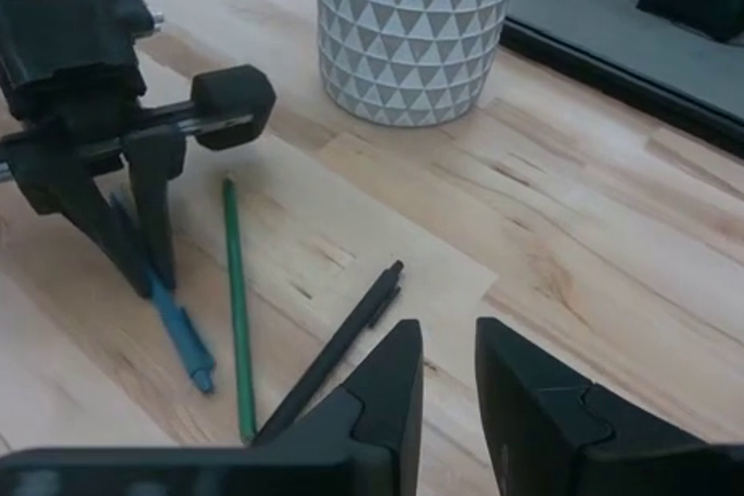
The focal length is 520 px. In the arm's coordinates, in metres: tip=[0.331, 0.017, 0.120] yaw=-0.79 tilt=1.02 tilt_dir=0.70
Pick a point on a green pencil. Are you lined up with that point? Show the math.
Green pencil: pixel (233, 254)
Spot straight below the gripper: (382, 491)
Error right in the picture ≈ -0.085 m
Error up in the picture ≈ 0.121 m
Picture right, in the arm's axes = (cos(yaw), sin(yaw)) = (cos(-0.79), sin(-0.79)) = (0.704, -0.710)
Picture up, in the arm's axes = (-sin(yaw), cos(yaw)) = (0.710, 0.704)
Move = error right × picture right + error up × picture up = -0.085 × (0.704, -0.710) + 0.121 × (0.710, 0.704) = (0.026, 0.146) m
Target = tip + move = (0.331, 0.017) + (0.026, 0.146) = (0.357, 0.163) m
Length of the move = √(0.026² + 0.146²) = 0.148 m
Lined up (within 0.02 m)? 0.148 ≥ 0.02, so no
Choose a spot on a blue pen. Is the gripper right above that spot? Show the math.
Blue pen: pixel (198, 361)
Spot straight below the gripper: (382, 491)
Error right in the picture ≈ -0.089 m
Error up in the picture ≈ 0.055 m
Picture right, in the arm's axes = (cos(yaw), sin(yaw)) = (cos(-0.79), sin(-0.79)) = (0.704, -0.710)
Picture up, in the arm's axes = (-sin(yaw), cos(yaw)) = (0.710, 0.704)
Move = error right × picture right + error up × picture up = -0.089 × (0.704, -0.710) + 0.055 × (0.710, 0.704) = (-0.024, 0.102) m
Target = tip + move = (0.331, 0.017) + (-0.024, 0.102) = (0.307, 0.119) m
Length of the move = √((-0.024)² + 0.102²) = 0.105 m
Lined up (within 0.02 m)? 0.105 ≥ 0.02, so no
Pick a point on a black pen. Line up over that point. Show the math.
Black pen: pixel (384, 291)
Spot straight below the gripper: (382, 491)
Error right in the picture ≈ -0.001 m
Error up in the picture ≈ 0.100 m
Picture right, in the arm's axes = (cos(yaw), sin(yaw)) = (cos(-0.79), sin(-0.79)) = (0.704, -0.710)
Picture up, in the arm's axes = (-sin(yaw), cos(yaw)) = (0.710, 0.704)
Move = error right × picture right + error up × picture up = -0.001 × (0.704, -0.710) + 0.100 × (0.710, 0.704) = (0.070, 0.071) m
Target = tip + move = (0.331, 0.017) + (0.070, 0.071) = (0.401, 0.088) m
Length of the move = √(0.070² + 0.071²) = 0.100 m
Lined up already (within 0.02 m)? 0.100 ≥ 0.02, so no
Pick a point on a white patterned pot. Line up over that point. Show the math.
White patterned pot: pixel (413, 8)
Spot straight below the gripper: (382, 491)
Error right in the picture ≈ 0.006 m
Error up in the picture ≈ 0.249 m
Picture right, in the arm's axes = (cos(yaw), sin(yaw)) = (cos(-0.79), sin(-0.79)) = (0.704, -0.710)
Picture up, in the arm's axes = (-sin(yaw), cos(yaw)) = (0.710, 0.704)
Move = error right × picture right + error up × picture up = 0.006 × (0.704, -0.710) + 0.249 × (0.710, 0.704) = (0.181, 0.171) m
Target = tip + move = (0.331, 0.017) + (0.181, 0.171) = (0.512, 0.188) m
Length of the move = √(0.181² + 0.171²) = 0.249 m
Lined up already (within 0.02 m)? 0.249 ≥ 0.02, so no
